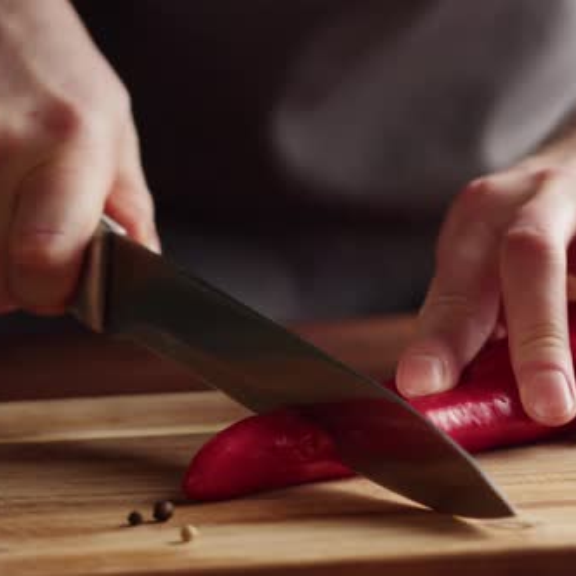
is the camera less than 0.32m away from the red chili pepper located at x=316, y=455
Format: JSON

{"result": false}

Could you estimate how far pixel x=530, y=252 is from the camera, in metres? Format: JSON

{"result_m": 0.789}

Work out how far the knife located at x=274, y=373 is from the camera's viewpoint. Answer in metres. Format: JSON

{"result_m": 0.741}

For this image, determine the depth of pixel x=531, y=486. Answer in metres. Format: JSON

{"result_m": 0.715}

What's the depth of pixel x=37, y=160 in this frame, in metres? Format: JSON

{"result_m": 0.784}

